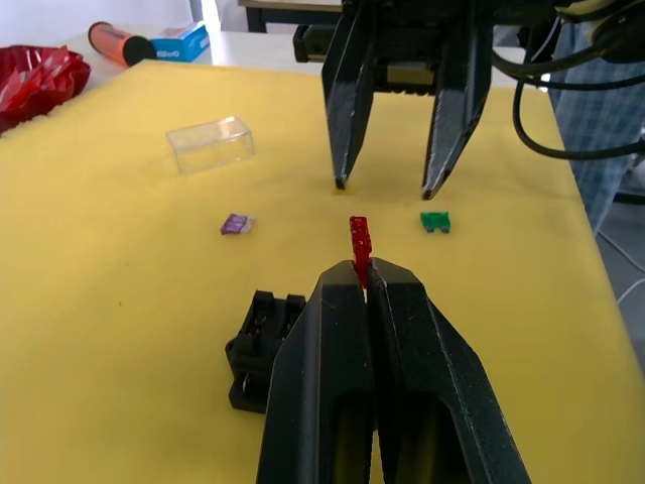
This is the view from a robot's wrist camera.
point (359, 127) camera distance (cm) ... 13.2
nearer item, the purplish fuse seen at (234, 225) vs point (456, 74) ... point (456, 74)
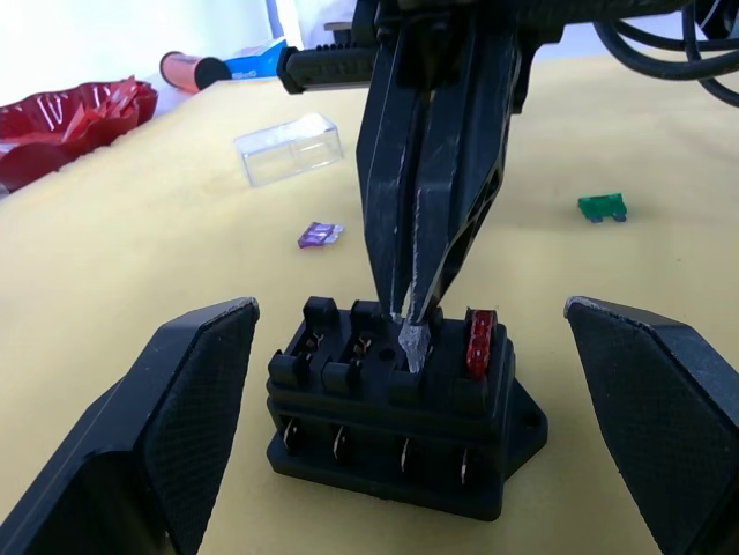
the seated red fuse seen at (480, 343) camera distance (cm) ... 10.7
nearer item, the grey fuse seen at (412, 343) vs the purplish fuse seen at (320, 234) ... grey fuse
